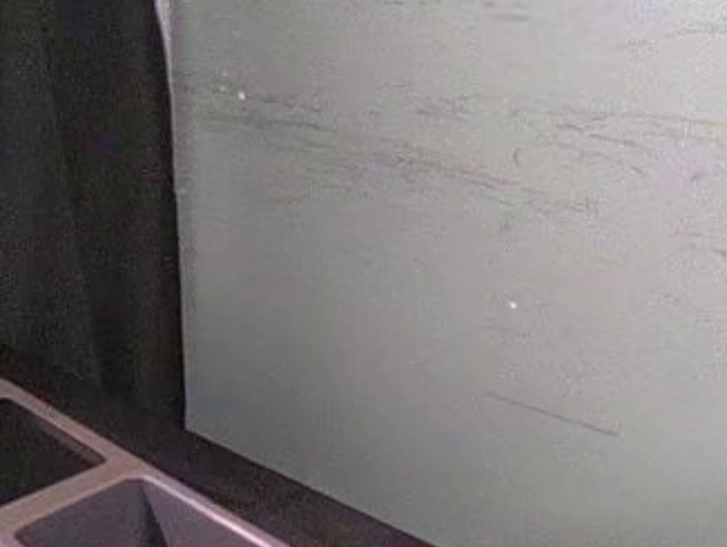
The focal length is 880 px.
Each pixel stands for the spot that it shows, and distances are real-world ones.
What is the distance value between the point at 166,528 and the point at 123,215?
73.6 centimetres

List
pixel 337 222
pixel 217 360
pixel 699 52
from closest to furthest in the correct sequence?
pixel 699 52 → pixel 337 222 → pixel 217 360

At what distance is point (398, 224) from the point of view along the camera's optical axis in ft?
2.71

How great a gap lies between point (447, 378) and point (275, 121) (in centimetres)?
30.4

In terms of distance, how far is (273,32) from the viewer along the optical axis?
85.8cm

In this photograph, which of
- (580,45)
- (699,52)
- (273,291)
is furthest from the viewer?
(273,291)

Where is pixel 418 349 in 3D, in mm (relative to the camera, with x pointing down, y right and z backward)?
(74, 53, -847)

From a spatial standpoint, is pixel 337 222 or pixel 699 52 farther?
pixel 337 222

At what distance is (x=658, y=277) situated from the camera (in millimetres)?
697

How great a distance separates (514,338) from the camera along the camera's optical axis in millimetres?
783

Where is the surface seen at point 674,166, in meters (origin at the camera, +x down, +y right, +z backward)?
(-0.079, 0.233, -0.672)

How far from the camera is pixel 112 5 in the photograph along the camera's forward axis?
2.903 ft

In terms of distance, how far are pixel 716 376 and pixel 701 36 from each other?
25.4 cm

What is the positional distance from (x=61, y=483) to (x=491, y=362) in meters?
0.59

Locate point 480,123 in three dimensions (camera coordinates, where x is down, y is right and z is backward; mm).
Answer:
(-124, 98, -755)

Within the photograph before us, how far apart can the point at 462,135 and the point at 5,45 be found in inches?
17.92

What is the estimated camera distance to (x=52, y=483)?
0.27 m

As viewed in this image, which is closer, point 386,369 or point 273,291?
point 386,369

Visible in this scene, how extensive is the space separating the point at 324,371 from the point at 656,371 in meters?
0.35

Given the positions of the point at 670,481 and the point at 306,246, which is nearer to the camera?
the point at 670,481

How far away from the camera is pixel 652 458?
0.73 metres

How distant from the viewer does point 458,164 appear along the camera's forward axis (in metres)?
0.78

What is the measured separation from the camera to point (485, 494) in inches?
33.24
